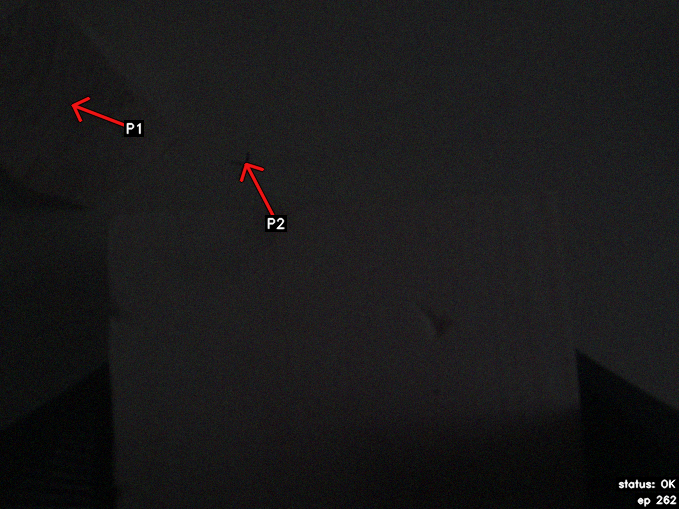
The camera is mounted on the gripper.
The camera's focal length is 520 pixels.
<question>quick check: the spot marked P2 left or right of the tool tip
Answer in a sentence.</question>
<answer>Relative to my fingers, the spot marked P2 is on my left.</answer>
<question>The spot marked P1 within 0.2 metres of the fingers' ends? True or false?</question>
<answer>True.</answer>
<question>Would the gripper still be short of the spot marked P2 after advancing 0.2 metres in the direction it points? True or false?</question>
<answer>False.</answer>
